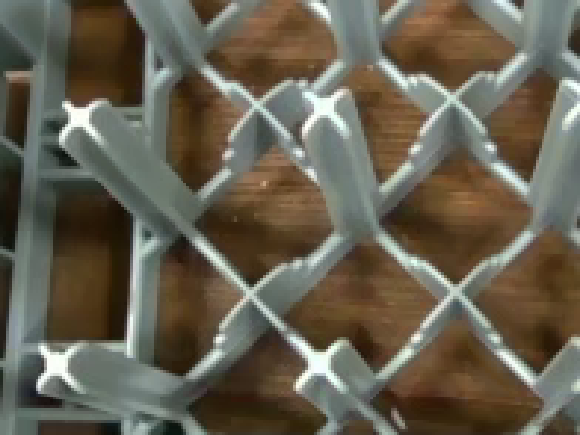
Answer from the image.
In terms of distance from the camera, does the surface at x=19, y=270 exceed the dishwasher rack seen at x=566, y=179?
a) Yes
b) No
a) Yes

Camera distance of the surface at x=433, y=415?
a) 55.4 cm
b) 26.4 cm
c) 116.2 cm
b) 26.4 cm

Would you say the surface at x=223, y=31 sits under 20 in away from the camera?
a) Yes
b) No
a) Yes

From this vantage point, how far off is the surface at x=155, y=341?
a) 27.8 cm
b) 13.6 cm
a) 27.8 cm

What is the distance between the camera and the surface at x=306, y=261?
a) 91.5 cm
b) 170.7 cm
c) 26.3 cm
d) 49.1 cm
c) 26.3 cm

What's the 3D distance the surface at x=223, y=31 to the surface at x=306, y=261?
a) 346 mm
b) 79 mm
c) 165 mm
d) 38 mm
b) 79 mm

